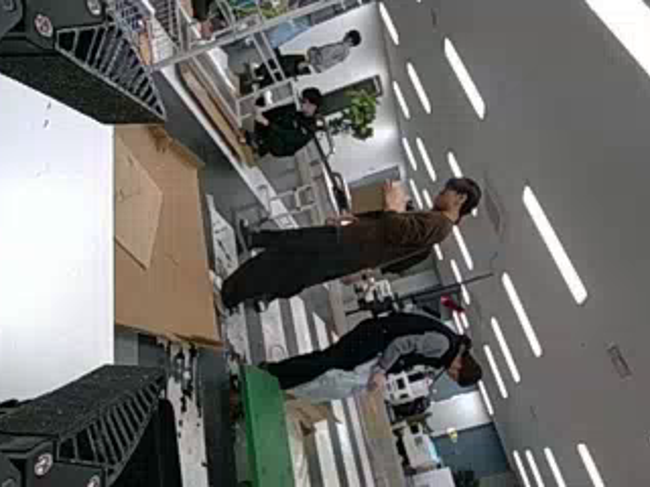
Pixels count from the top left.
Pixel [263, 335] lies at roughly 137.4 inches from the camera.
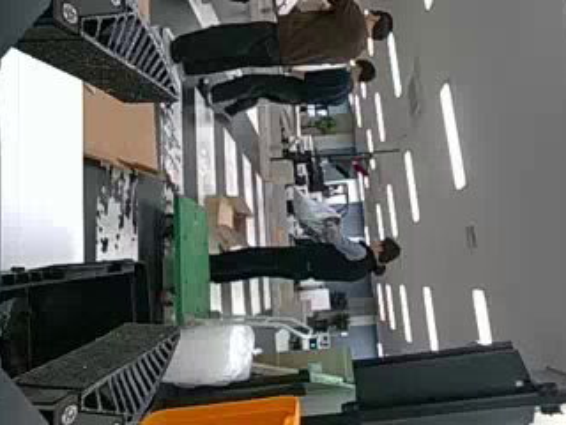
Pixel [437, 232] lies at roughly 213.3 inches from the camera.
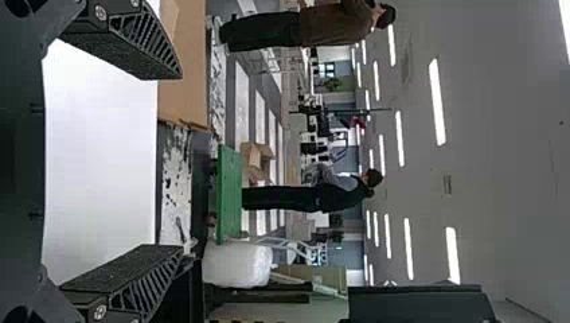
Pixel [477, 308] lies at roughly 58.9 inches from the camera.
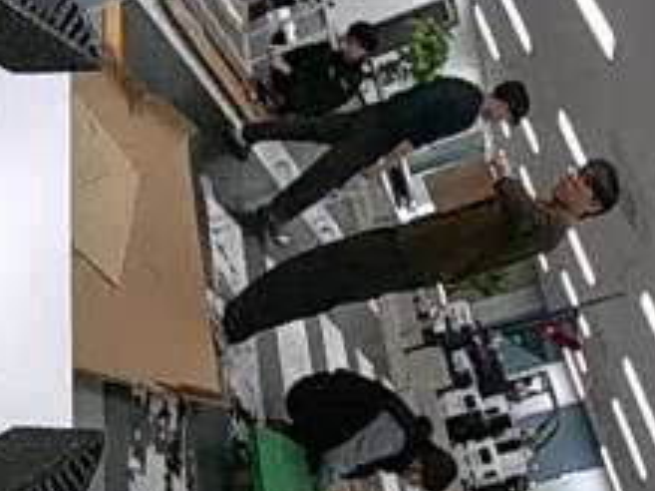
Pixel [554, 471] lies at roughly 455.9 inches from the camera.
